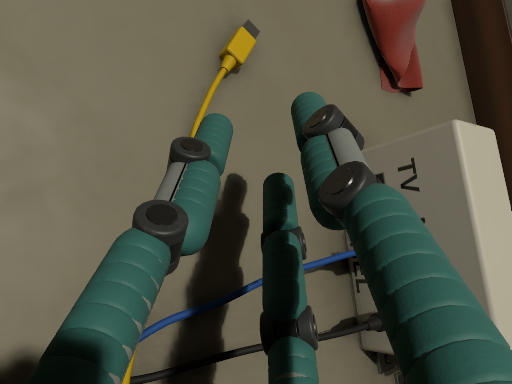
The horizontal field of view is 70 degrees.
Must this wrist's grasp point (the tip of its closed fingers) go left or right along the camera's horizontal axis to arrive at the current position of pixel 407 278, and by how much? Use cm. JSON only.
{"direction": "right", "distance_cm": 2.0}

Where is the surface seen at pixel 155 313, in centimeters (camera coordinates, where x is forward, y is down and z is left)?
(19.1, 6.3, 5.2)

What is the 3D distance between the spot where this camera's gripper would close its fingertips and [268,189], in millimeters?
19

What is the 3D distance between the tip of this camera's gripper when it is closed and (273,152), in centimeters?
9.8

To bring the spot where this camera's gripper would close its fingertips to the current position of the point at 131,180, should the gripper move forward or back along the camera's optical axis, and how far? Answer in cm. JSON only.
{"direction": "forward", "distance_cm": 3.0}

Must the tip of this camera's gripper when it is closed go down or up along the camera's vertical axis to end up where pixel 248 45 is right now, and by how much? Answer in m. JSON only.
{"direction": "up", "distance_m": 0.083}

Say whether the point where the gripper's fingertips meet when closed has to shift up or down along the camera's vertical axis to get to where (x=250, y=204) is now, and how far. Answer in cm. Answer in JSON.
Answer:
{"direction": "down", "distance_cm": 2.5}

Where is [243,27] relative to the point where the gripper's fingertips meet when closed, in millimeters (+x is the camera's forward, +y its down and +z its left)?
(84, -95, 14)

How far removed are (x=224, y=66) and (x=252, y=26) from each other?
0.044 metres

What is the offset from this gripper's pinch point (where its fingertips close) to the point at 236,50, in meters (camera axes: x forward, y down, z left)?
(0.076, -0.076, 0.018)

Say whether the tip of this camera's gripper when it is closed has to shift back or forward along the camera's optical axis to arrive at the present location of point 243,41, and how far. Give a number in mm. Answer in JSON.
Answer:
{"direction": "forward", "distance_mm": 81}

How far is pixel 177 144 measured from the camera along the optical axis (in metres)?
0.133

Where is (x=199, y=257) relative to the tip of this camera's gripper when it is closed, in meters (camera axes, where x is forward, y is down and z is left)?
(0.046, 0.055, 0.038)

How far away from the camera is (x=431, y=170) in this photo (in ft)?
0.772

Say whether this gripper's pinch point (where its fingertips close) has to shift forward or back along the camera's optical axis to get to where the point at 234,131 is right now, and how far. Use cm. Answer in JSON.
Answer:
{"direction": "forward", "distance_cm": 7.9}

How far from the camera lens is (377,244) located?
0.235 ft

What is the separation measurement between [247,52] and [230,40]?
0.045ft

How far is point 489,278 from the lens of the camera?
0.210 metres

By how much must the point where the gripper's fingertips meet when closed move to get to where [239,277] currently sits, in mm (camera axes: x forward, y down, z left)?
(60, 69, 15)
